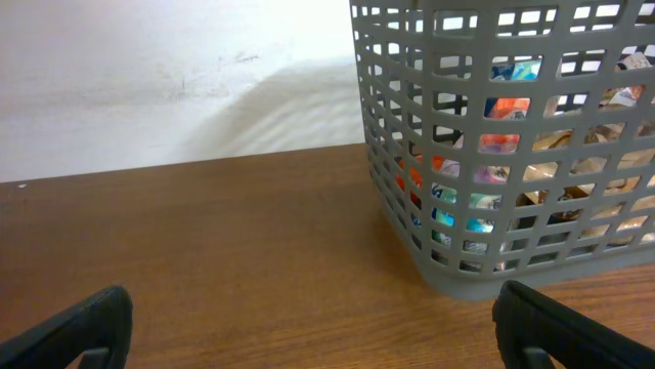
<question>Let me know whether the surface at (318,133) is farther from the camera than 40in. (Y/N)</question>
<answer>N</answer>
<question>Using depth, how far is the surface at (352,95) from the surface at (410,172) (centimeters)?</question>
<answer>35.1</answer>
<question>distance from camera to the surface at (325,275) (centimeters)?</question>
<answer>34.6</answer>
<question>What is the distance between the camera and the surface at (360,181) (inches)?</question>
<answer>20.1</answer>
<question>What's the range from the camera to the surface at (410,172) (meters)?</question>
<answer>0.277</answer>
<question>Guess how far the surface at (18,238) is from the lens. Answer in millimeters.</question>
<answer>431</answer>
